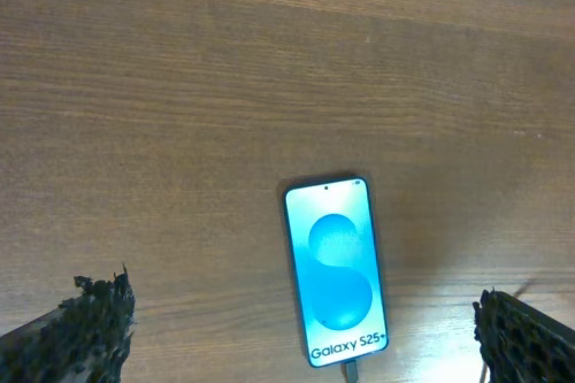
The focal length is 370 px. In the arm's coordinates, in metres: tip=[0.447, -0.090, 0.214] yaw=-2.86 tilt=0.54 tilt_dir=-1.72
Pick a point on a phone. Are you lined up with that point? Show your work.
Phone: pixel (328, 206)
Going straight down, the gripper lands at: (246, 223)
Gap right in the picture ≈ 0.068 m
Gap up in the picture ≈ 0.015 m
Picture right, in the arm's axes = (cos(yaw), sin(yaw)) = (cos(-2.86), sin(-2.86)) = (-0.961, -0.278)
Picture up, in the arm's axes = (-sin(yaw), cos(yaw)) = (0.278, -0.961)
Move = gap right * picture right + gap up * picture up = 0.068 * (-0.961, -0.278) + 0.015 * (0.278, -0.961) = (-0.061, -0.033) m
New position = tip + move = (0.447, -0.090) + (-0.061, -0.033) = (0.386, -0.123) m
Length of the move = sqrt((-0.061)^2 + (-0.033)^2) = 0.069 m
Lined up (within 0.02 m)? 0.069 >= 0.02, so no
